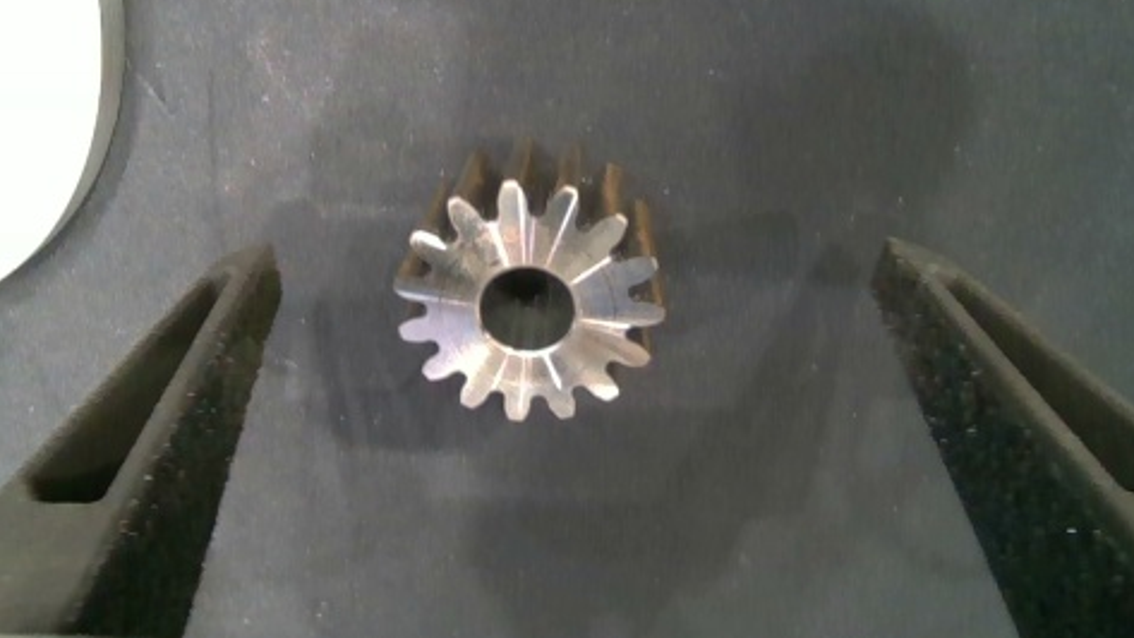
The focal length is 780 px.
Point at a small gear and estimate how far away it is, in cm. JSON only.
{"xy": [519, 291], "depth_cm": 12.8}
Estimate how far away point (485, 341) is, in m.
0.123
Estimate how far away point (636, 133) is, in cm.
13.3
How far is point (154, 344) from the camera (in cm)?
9.8
